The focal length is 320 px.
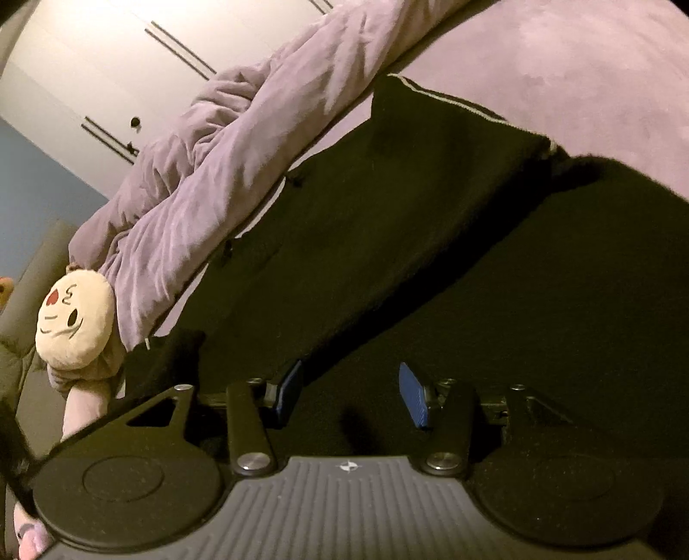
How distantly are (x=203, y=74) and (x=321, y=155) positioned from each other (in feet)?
6.022

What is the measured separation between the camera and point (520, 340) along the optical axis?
14.9 centimetres

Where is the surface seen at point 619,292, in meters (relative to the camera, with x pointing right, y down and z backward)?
(0.137, 0.000, -0.121)

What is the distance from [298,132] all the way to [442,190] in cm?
32.7

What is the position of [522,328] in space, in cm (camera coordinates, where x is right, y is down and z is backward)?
(9.1, 1.9, -15.1)

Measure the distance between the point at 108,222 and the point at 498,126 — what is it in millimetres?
1188

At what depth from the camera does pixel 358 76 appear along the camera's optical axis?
0.421 m

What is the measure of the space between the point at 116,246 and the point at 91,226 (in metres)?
0.174

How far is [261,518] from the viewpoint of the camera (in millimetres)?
42

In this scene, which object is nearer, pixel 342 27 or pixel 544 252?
pixel 544 252

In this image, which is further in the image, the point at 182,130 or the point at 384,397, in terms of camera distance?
the point at 182,130

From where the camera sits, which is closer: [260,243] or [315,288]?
[315,288]

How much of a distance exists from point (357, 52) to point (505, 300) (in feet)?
1.497

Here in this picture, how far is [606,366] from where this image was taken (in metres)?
0.112

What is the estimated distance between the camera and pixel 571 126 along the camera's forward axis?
17.9 cm

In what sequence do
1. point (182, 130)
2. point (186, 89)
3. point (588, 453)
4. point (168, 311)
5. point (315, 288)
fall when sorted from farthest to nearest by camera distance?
1. point (186, 89)
2. point (182, 130)
3. point (168, 311)
4. point (315, 288)
5. point (588, 453)

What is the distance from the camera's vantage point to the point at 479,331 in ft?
0.543

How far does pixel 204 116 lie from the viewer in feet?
2.230

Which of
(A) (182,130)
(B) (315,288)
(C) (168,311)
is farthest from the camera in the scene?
(A) (182,130)

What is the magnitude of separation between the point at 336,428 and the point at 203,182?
0.488 metres

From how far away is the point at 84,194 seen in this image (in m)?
1.681

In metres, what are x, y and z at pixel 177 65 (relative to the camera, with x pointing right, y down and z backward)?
(-1.066, -1.403, -1.408)

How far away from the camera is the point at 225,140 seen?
19.85 inches
